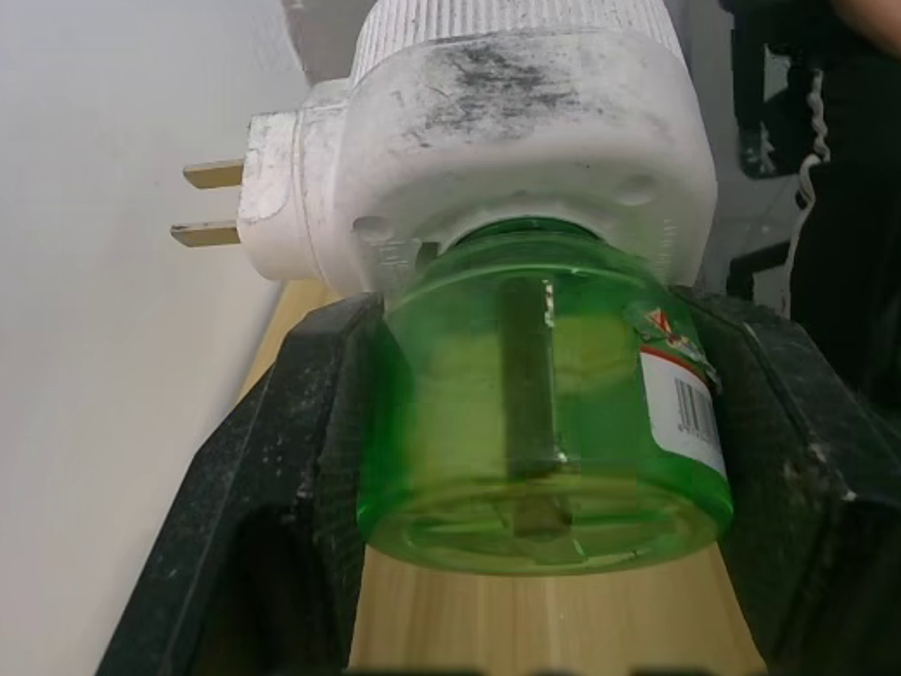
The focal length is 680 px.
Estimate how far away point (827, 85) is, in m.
0.88
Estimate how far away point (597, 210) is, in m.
0.09
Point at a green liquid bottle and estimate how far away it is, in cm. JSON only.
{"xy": [545, 445], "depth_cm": 6.4}
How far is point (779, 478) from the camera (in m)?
0.07
